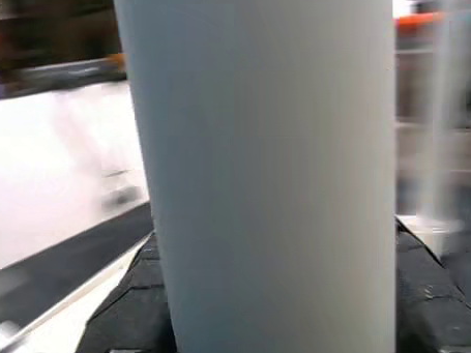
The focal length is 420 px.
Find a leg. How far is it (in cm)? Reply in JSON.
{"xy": [265, 175], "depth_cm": 5.5}
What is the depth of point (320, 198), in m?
0.056
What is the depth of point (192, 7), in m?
0.052
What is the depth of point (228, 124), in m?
0.055
